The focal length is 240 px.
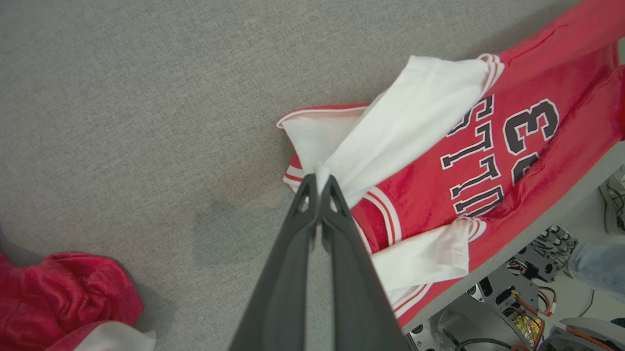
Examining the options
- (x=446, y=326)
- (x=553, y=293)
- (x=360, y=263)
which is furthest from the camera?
(x=553, y=293)

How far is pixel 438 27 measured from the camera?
22.4 centimetres

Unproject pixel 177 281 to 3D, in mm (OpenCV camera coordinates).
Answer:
(-111, 94, 193)

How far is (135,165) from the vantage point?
184mm

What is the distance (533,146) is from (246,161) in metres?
0.29

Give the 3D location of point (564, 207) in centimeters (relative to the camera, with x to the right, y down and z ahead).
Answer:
(32.1, 5.0, 28.7)

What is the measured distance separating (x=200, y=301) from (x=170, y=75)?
0.19 m

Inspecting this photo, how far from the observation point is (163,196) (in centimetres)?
18.8

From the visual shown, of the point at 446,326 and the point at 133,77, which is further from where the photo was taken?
the point at 446,326

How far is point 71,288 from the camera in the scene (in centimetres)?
15.5

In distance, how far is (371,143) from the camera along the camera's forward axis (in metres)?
0.12

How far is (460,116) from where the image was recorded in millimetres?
143

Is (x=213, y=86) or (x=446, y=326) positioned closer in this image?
(x=213, y=86)

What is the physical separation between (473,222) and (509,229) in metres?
0.06

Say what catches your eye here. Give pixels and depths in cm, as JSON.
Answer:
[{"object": "crumpled red cloth", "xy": [64, 287], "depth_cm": 15.4}]

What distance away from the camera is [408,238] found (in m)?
0.22

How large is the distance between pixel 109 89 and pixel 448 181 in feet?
0.98

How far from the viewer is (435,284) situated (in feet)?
0.77
